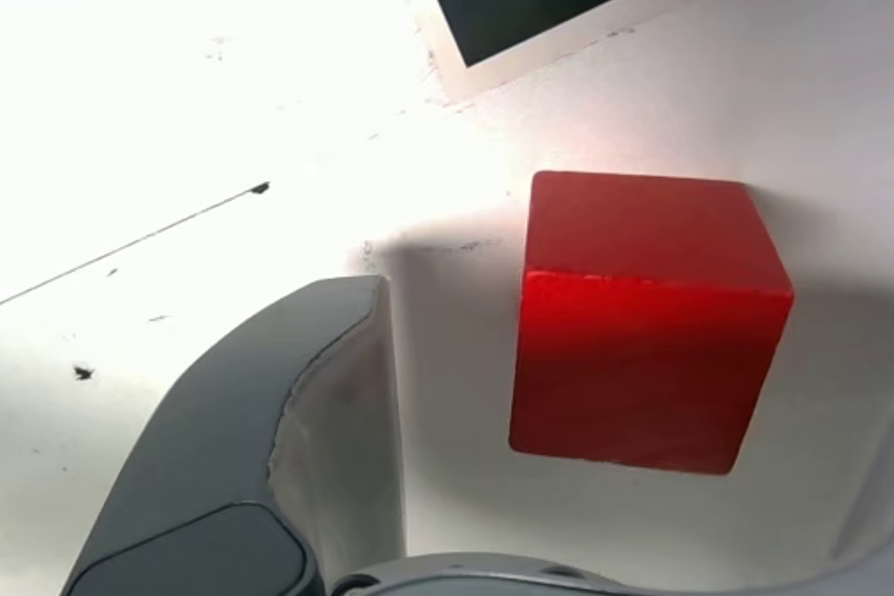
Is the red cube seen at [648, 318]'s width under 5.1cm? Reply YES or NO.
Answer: YES
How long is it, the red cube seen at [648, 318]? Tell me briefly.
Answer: I'd guess 5.4cm.
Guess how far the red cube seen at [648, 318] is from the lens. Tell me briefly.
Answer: It's about 10.3cm away.
